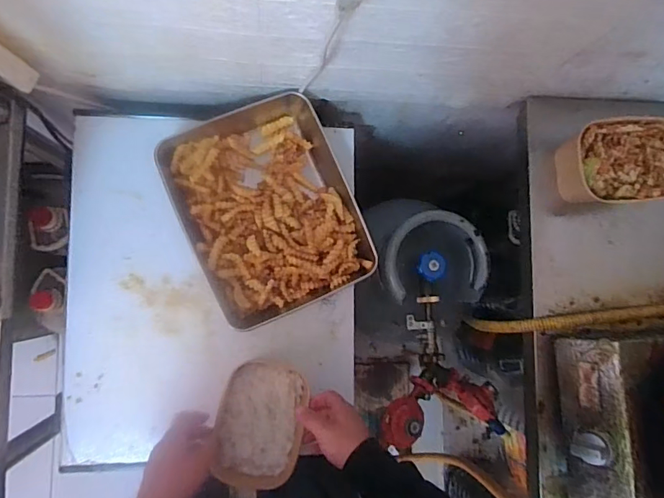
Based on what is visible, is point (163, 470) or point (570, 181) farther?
point (570, 181)

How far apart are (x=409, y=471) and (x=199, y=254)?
0.40m

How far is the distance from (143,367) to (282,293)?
9.36 inches

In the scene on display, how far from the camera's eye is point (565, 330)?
0.71m

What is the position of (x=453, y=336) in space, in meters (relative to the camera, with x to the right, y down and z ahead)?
(0.334, 0.239, 1.324)

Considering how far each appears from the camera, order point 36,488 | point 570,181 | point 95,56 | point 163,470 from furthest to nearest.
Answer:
point 36,488
point 570,181
point 95,56
point 163,470

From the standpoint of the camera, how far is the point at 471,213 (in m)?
1.12

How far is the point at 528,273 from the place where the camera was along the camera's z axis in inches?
29.65

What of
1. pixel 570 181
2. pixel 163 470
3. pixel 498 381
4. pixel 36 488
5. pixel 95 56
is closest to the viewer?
pixel 163 470

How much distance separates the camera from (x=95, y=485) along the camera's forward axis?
4.431 feet

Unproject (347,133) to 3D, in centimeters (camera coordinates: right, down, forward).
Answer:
(2.4, -18.4, 77.4)

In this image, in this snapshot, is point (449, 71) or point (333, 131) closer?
point (449, 71)

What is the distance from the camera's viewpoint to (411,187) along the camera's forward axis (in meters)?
1.22

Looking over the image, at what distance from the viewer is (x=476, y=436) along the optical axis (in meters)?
1.26

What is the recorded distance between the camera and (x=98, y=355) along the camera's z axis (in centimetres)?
70.5

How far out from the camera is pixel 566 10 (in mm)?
529

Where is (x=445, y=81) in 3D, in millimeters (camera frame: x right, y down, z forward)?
(167, -248, 712)

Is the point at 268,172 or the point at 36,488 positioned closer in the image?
the point at 268,172

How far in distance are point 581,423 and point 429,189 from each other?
2.151ft

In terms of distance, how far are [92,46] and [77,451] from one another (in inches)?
21.92

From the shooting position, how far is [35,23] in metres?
0.58

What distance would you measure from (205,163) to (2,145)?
0.26 m

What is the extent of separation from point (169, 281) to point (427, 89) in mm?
490
